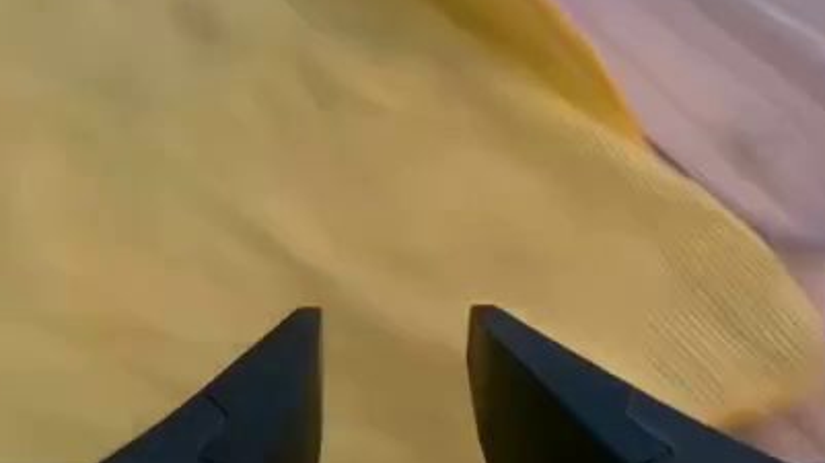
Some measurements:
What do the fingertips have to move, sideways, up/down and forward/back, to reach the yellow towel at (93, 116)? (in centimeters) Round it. 9cm left; 1cm up; 11cm forward
